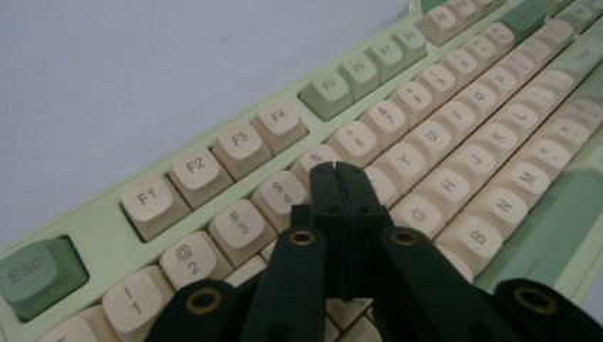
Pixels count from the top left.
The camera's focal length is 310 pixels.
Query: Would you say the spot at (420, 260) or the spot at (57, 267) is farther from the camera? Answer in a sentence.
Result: The spot at (57, 267) lies farther out.
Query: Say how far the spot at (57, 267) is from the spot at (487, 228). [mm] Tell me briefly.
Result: Looks like 141 mm.
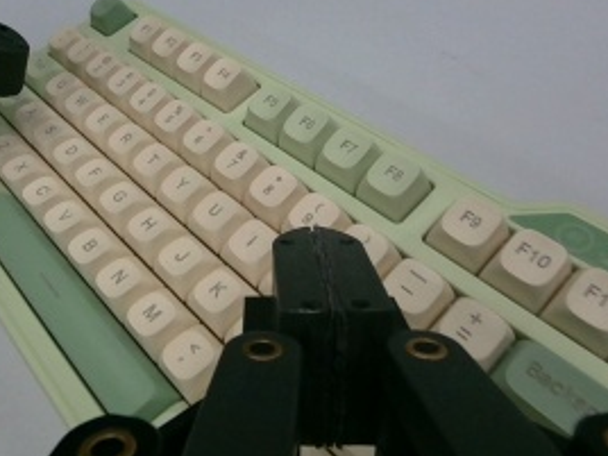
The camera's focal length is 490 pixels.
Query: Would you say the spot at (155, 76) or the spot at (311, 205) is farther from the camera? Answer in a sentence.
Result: The spot at (155, 76) lies farther out.
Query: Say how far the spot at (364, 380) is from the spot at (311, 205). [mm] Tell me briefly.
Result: Looks like 89 mm.
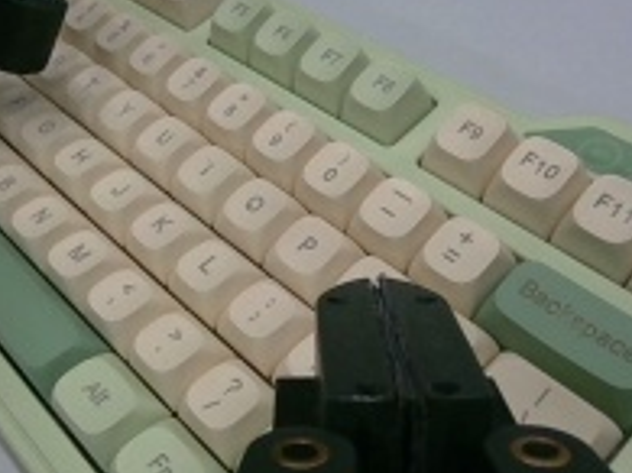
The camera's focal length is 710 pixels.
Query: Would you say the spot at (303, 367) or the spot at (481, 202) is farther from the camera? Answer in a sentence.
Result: The spot at (481, 202) lies farther out.
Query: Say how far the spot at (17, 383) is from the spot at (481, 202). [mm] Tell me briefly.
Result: Looks like 113 mm.
